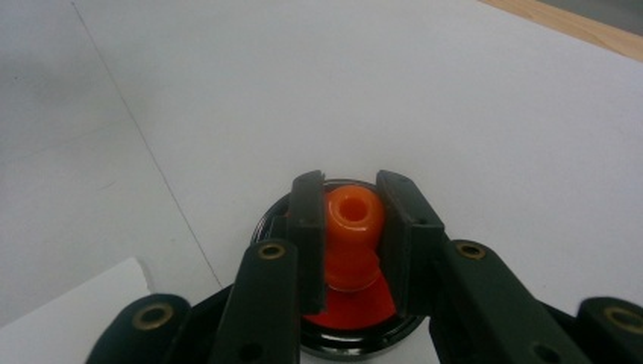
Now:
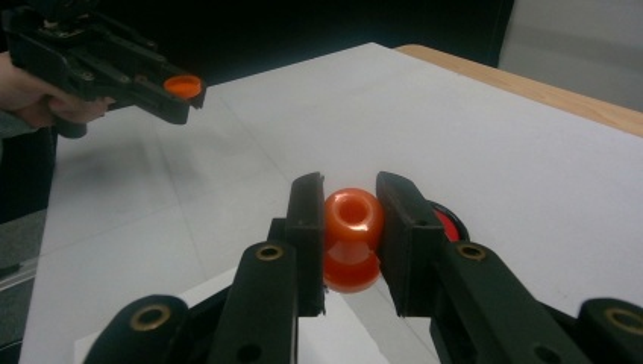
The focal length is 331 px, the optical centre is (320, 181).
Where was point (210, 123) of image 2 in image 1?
[38, 46]
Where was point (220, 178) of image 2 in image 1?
[31, 141]
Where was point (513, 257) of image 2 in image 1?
hidden
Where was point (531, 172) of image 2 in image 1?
[527, 127]
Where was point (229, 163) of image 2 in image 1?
[56, 113]
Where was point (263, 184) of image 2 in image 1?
[104, 152]
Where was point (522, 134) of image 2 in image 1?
[511, 67]
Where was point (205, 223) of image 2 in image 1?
out of view
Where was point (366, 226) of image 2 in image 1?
moved
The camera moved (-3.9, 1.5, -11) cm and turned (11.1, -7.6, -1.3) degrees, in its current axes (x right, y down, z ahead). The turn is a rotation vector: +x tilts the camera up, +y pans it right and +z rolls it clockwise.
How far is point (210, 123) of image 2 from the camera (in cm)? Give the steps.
In image 1: (38, 46)
Lens distortion: small
With the camera's turn undone = (38, 46) rotated by (-11.1, 7.6, 1.3) degrees = (121, 120)
Parallax in x = 121 - 210 = -89 px
Pixels from centre = 121 - 320 = -199 px
Depth = (focal length * move right - pixels from centre * move ahead) / parallax = (331 * (-3.9) - (-199) * (-11)) / (-89) = (-1290.9 - 2189) / (-89) = -3479.9 / (-89) = 39.1 cm
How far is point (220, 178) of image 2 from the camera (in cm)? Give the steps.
In image 1: (31, 141)
Lens distortion: small
With the camera's turn undone = (31, 141) rotated by (-11.1, 7.6, 1.3) degrees = (102, 201)
Parallax in x = 102 - 220 = -118 px
Pixels from centre = 102 - 320 = -218 px
Depth = (focal length * move right - pixels from centre * move ahead) / parallax = (331 * (-3.9) - (-218) * (-11)) / (-118) = (-1290.9 - 2398) / (-118) = -3688.9 / (-118) = 31.3 cm
